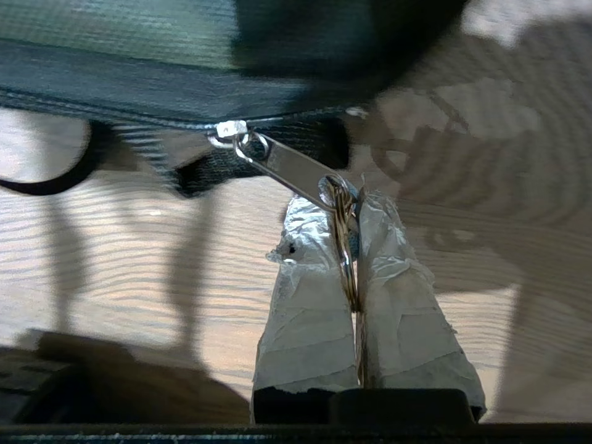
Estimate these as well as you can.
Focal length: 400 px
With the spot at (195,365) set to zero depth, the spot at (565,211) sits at -0.094 metres.
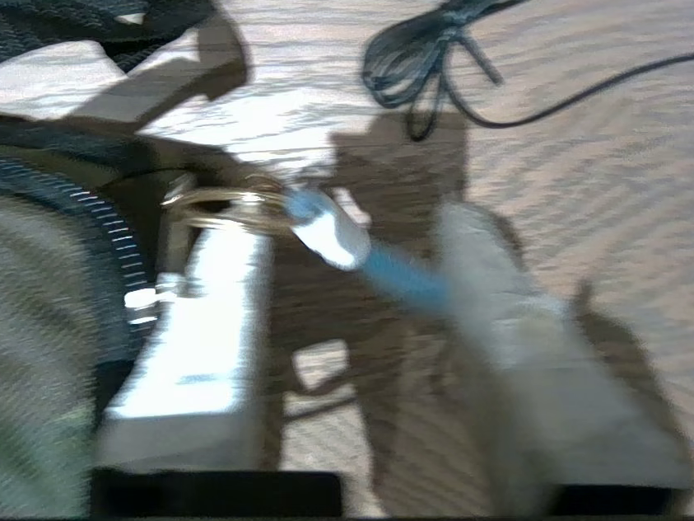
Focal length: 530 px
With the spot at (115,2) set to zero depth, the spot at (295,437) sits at 0.051 metres.
